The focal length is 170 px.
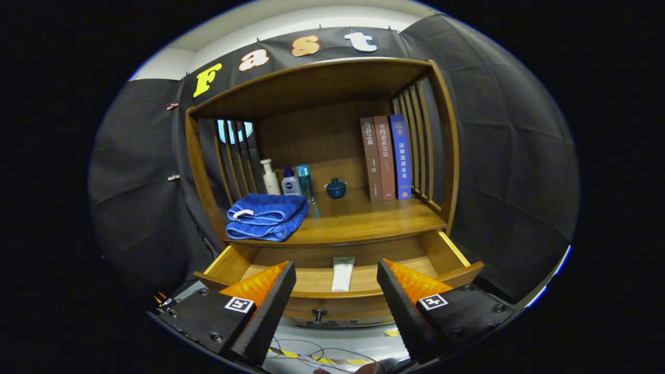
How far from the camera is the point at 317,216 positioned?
0.44m

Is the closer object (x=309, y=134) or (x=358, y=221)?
(x=358, y=221)

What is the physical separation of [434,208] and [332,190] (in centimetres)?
29.9

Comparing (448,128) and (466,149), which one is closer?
(448,128)

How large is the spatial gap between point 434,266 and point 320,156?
53.1 cm

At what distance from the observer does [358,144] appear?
58.1 cm

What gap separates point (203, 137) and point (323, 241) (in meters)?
1.20

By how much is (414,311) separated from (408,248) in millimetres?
355

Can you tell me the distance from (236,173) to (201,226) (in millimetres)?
1050

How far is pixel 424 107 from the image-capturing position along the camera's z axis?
312mm

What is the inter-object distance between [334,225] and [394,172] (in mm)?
232

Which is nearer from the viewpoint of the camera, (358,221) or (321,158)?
(358,221)

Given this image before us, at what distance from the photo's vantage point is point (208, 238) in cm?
107.3

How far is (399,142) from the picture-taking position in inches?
15.97

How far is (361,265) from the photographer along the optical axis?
354 millimetres

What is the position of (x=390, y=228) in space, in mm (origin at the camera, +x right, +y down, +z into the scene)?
(110, 80, 326)

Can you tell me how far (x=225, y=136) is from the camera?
40.2 centimetres

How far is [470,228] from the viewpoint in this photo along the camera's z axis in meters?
0.73

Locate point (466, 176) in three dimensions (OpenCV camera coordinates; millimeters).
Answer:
(692, -105, 711)

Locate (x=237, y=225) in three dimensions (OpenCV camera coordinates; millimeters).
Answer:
(-226, 82, 337)

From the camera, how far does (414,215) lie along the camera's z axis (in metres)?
0.35

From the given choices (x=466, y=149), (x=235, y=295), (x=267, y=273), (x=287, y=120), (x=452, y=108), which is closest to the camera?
(x=235, y=295)

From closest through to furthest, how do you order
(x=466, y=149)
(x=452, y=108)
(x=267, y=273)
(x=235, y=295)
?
1. (x=235, y=295)
2. (x=267, y=273)
3. (x=452, y=108)
4. (x=466, y=149)
